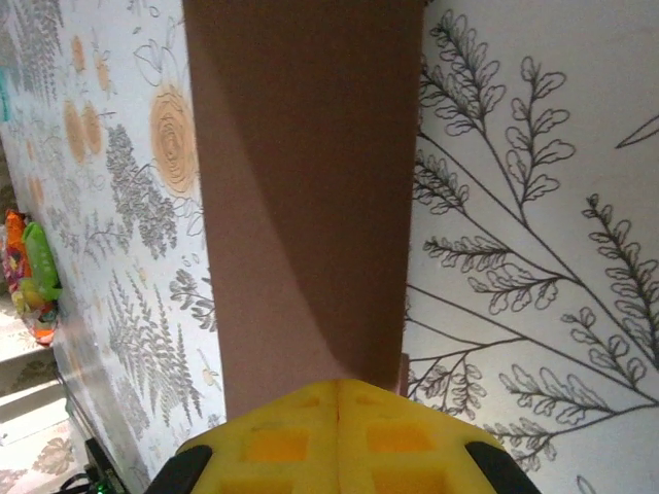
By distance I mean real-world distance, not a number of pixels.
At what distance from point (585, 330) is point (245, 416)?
2.38 inches

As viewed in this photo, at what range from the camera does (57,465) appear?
66.1 centimetres

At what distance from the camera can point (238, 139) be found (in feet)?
0.396

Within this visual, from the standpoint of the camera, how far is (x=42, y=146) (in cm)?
33.8

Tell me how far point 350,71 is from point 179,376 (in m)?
0.187

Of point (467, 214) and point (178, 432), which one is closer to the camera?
point (467, 214)

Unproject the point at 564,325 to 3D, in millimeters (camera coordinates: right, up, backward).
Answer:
(40, -13, -68)

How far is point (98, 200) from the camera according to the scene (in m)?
0.251

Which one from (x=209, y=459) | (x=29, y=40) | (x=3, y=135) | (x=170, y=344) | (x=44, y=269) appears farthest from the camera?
(x=3, y=135)

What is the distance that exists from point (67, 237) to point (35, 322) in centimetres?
17.0

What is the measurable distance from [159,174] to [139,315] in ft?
0.344

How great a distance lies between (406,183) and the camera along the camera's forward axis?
83mm

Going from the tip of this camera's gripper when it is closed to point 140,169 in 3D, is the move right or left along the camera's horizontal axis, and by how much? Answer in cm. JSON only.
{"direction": "left", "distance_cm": 9.2}

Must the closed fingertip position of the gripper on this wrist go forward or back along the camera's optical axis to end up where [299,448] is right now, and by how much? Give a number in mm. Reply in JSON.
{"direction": "back", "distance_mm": 23}

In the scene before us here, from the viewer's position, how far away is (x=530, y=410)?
7.5 cm

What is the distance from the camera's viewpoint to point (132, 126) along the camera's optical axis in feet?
0.610

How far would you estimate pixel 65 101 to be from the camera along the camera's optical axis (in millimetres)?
259

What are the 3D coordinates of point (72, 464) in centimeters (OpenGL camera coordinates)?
(-44.2, -37.1, -67.6)

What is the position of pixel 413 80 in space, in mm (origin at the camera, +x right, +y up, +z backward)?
(15, 32, -77)

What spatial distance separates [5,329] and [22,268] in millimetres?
226

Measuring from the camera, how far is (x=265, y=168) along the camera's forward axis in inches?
4.46

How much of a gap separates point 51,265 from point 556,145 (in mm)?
482

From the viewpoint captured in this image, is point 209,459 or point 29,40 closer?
point 209,459

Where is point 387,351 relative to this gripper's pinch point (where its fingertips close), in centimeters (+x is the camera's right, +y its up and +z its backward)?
(1.2, 1.1, -0.3)

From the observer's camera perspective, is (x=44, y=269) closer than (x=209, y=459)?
No

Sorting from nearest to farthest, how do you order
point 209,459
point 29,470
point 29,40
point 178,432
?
point 209,459 → point 178,432 → point 29,40 → point 29,470

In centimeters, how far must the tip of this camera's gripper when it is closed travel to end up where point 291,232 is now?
4.5
